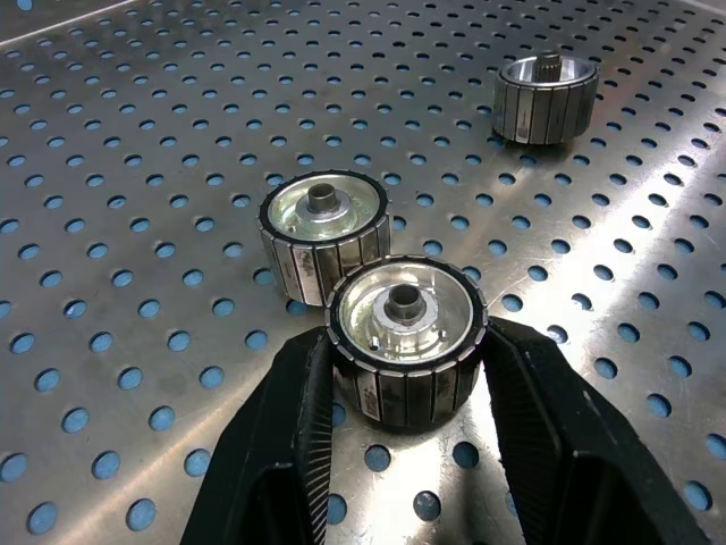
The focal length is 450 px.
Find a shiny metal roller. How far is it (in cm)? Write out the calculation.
Position in the image: (542, 91)
Endpoints: (494, 89), (592, 106)
Size in pixels = sqrt((592 - 494)**2 + (106 - 89)**2) = 99 px
Physical size ~ 3.7 cm
Distance = focal length * physical size / size in pixels = 450 * 3.7 / 99 = 16.8 cm
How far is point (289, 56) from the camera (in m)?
0.23
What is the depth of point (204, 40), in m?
0.24
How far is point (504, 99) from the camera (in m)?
0.17
